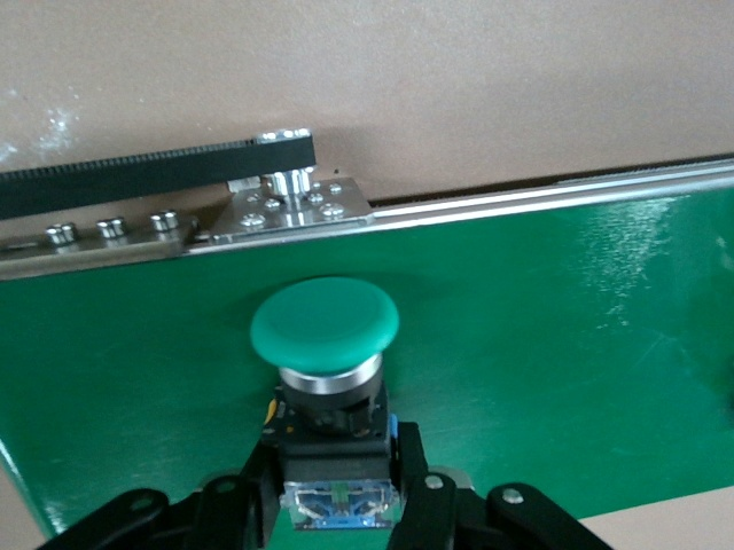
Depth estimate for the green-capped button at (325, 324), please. 0.115 m
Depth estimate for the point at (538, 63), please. 0.189 m
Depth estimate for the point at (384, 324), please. 0.116 m
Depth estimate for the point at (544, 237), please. 0.141 m
